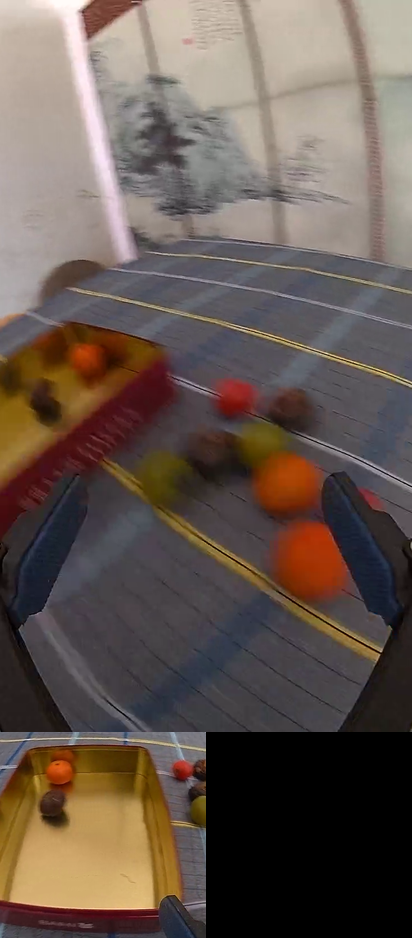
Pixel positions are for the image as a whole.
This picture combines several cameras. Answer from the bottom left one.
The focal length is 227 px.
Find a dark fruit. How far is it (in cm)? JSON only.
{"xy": [52, 803], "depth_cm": 26.8}
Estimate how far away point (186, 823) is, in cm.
25.7
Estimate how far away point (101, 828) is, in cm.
26.5
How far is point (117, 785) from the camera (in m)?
0.314
